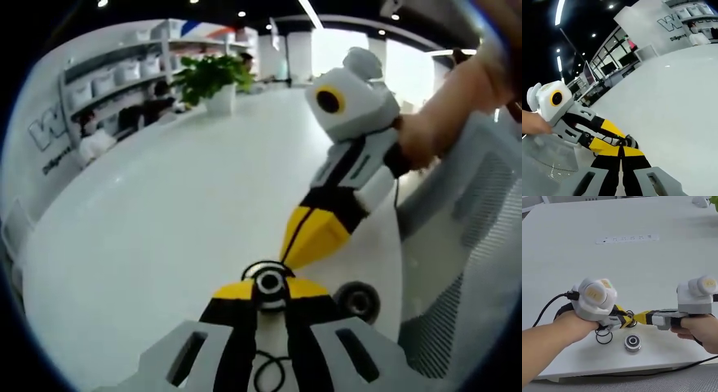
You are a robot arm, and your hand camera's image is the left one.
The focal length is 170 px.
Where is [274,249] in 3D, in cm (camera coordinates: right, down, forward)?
(0.8, 4.8, 16.7)

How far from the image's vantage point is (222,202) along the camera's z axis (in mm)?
225

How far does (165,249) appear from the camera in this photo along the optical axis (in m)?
0.170

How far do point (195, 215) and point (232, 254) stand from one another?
0.079m

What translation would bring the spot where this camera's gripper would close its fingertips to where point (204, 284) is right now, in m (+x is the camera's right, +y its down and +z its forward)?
(-0.061, 0.019, 0.025)

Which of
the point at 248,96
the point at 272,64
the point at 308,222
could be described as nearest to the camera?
the point at 308,222

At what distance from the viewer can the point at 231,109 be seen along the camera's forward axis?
2.200ft

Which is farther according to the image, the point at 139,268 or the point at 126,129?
the point at 126,129

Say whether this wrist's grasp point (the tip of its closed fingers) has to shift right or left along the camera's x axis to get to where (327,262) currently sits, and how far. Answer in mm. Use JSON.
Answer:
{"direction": "right", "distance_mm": 54}

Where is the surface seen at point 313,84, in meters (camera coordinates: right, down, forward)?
(0.041, -0.102, 0.124)

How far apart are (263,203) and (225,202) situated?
5.2 centimetres

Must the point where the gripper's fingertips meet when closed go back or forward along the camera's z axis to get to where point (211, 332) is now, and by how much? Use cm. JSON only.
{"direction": "back", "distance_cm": 6.2}

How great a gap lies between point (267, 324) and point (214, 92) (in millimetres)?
728

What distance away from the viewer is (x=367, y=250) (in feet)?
0.499

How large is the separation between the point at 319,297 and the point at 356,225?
54 mm

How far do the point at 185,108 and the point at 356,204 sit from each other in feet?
3.798

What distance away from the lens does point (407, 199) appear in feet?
0.590

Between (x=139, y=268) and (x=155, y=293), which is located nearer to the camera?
(x=155, y=293)

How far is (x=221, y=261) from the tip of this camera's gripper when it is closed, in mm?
64

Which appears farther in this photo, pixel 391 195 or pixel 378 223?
pixel 391 195

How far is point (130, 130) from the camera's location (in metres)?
1.403

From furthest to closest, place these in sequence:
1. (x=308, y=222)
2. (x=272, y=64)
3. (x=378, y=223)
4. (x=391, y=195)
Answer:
(x=272, y=64)
(x=391, y=195)
(x=378, y=223)
(x=308, y=222)

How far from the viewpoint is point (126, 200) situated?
253mm

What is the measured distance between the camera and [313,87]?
0.407 feet

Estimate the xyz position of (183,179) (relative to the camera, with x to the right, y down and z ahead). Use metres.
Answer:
(-0.147, -0.038, 0.282)

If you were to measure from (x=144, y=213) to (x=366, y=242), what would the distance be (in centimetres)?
30.3

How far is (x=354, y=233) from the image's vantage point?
17.1cm
